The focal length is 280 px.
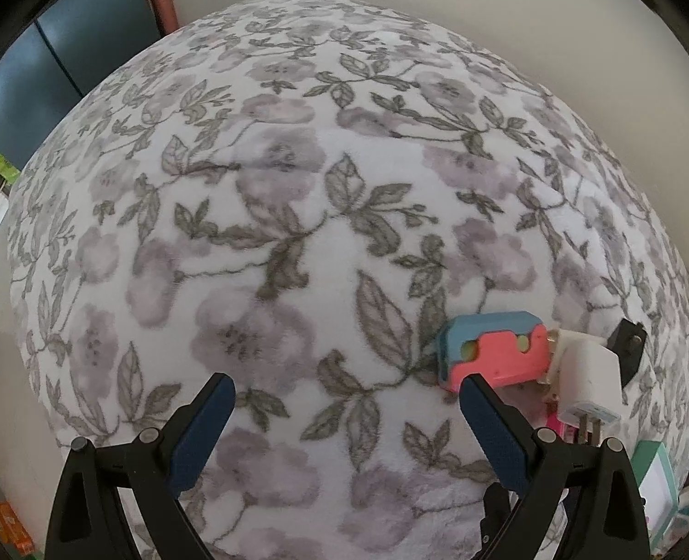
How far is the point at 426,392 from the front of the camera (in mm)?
144

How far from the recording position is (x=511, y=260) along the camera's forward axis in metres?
0.17

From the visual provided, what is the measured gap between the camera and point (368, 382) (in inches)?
5.71

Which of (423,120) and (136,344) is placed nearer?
(136,344)

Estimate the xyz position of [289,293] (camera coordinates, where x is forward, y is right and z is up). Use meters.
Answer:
(0.158, -0.031, -0.008)

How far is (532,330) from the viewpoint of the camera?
0.14 meters

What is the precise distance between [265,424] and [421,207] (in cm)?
16.4

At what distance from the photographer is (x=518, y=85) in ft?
0.80

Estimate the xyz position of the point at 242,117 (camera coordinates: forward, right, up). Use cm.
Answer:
(20.1, -8.6, 14.0)

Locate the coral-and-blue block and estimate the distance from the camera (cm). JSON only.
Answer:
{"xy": [493, 354], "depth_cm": 13.2}

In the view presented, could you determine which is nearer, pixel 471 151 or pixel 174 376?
pixel 174 376

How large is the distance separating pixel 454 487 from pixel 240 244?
201 millimetres

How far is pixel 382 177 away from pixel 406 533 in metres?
0.23

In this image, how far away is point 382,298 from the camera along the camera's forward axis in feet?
0.52

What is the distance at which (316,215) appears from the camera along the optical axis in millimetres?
173

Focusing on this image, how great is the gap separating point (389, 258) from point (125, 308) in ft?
0.60

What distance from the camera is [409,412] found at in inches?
5.55

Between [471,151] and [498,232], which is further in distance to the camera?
[471,151]
